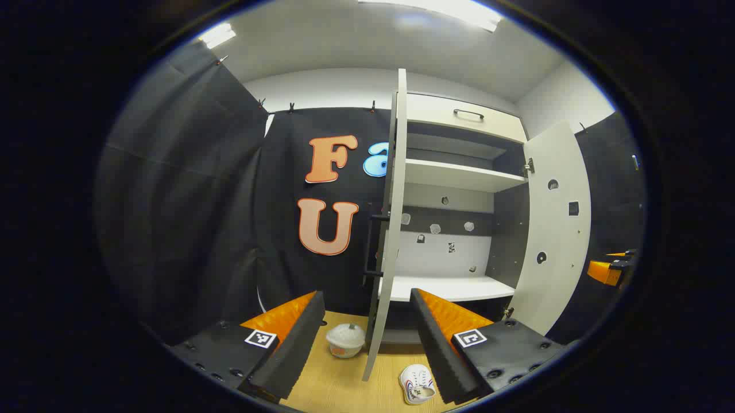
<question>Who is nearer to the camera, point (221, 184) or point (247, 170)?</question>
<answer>point (221, 184)</answer>
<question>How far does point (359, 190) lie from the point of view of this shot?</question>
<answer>1.004 m</answer>
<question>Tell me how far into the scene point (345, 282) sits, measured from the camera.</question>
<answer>0.954 m</answer>
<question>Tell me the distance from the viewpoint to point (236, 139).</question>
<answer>0.892 m</answer>
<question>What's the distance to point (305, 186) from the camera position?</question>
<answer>1.039 m</answer>
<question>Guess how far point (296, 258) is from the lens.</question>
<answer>0.992 m</answer>
